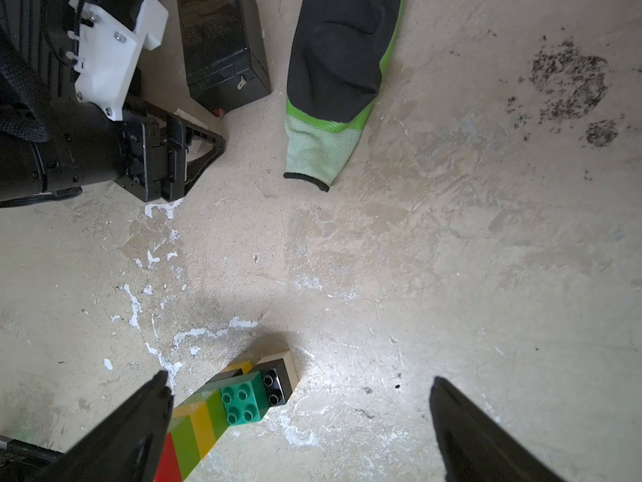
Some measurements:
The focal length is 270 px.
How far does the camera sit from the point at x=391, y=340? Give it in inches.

10 inches

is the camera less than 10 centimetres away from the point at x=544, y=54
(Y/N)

N

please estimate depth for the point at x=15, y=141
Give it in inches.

6 inches

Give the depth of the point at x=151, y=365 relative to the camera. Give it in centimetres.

32 centimetres

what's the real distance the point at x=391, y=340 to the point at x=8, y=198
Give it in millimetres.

303 millimetres

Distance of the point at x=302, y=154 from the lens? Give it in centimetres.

25 centimetres

